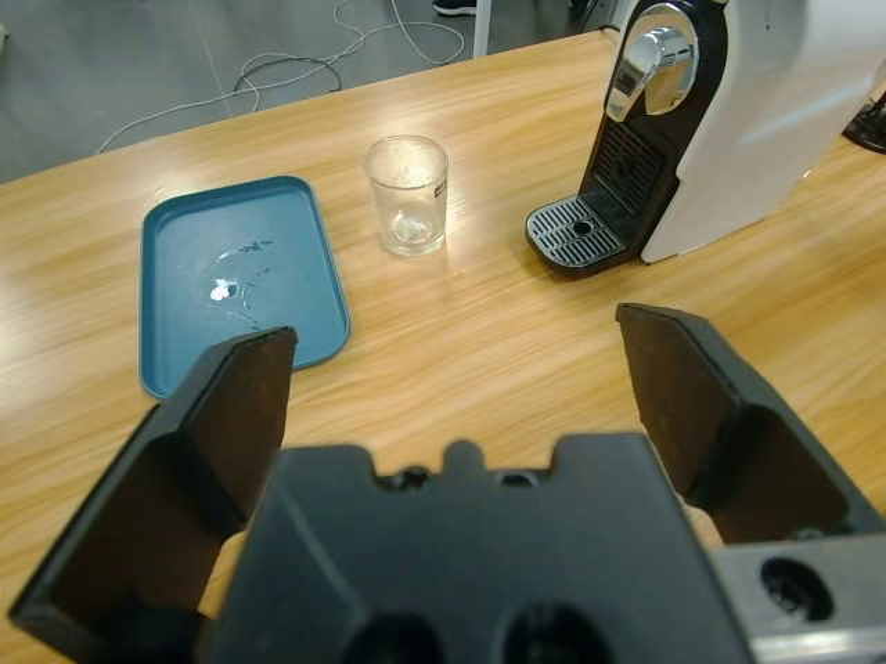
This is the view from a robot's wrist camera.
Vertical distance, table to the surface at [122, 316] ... 0.0 inches
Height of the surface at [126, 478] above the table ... 9.7 inches
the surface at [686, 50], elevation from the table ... 7.2 inches
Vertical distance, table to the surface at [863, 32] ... 7.5 inches
